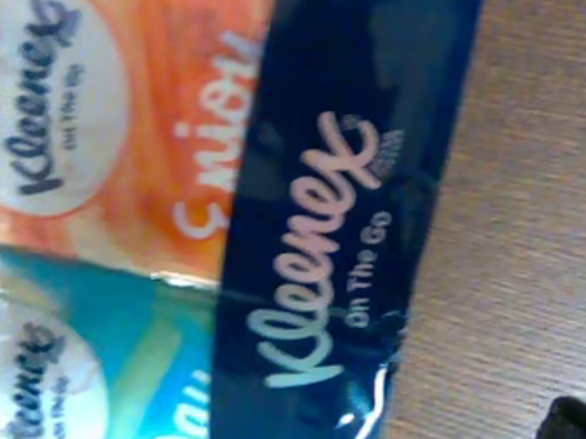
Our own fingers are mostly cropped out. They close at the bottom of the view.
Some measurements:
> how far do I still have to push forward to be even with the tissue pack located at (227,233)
0.008 meters
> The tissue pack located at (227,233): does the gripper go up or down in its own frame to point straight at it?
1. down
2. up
2
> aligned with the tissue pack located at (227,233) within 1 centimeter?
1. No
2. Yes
1
